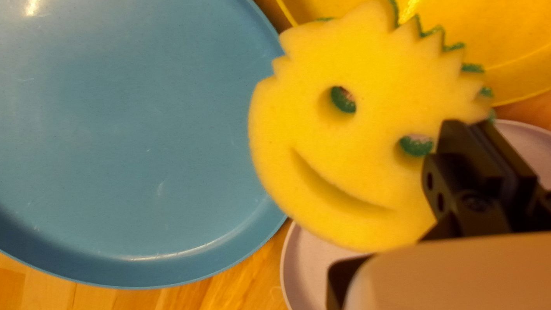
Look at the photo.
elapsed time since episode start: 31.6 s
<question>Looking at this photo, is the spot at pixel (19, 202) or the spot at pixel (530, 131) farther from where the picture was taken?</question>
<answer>The spot at pixel (19, 202)</answer>
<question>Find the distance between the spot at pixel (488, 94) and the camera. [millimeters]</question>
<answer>146 millimetres</answer>
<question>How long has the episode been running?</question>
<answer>31.6 s</answer>
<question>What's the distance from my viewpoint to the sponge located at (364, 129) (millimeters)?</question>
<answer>151 millimetres</answer>
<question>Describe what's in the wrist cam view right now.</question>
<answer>A smiley-face sponge with a spiky top edge is next to the gripper at the right of the view. Around and behind it are several round plates or dishes on a wooden surface. The largest one in view, on the left, looks empty.</answer>
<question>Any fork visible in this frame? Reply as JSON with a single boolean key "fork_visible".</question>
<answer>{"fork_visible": false}</answer>
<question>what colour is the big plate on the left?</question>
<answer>The big plate on the left is blue.</answer>
